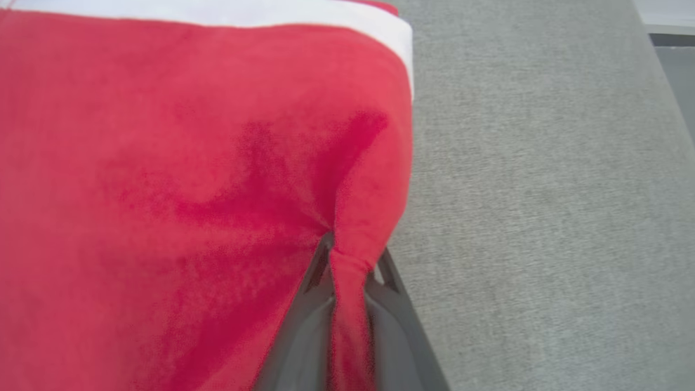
Is the spot at (x=95, y=43) less than 10 inches away from where the picture was taken? Yes or no? Yes.
The spot at (x=115, y=225) nearer to the lens than the spot at (x=60, y=375)? Yes or no? No.
Is the spot at (x=548, y=30) or the spot at (x=142, y=78) the nearer one? The spot at (x=142, y=78).
Say the depth of the spot at (x=1, y=146). 5.9 inches, roughly.
